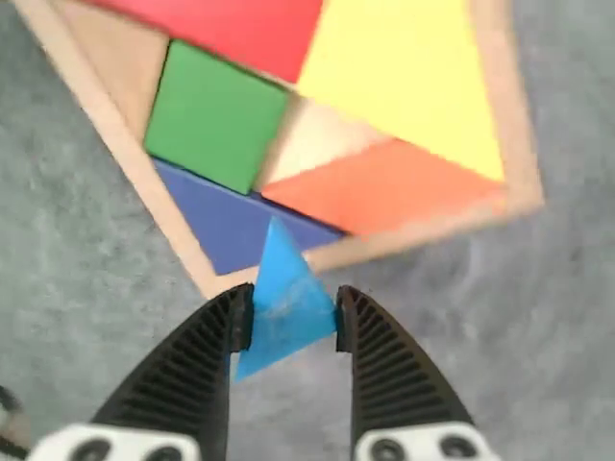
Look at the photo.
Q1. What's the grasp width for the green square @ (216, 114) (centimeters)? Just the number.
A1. 3.5

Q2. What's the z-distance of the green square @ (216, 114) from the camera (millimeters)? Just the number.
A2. 129

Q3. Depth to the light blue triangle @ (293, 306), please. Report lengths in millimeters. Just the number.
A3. 119

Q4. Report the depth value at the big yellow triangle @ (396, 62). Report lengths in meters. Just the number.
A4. 0.120

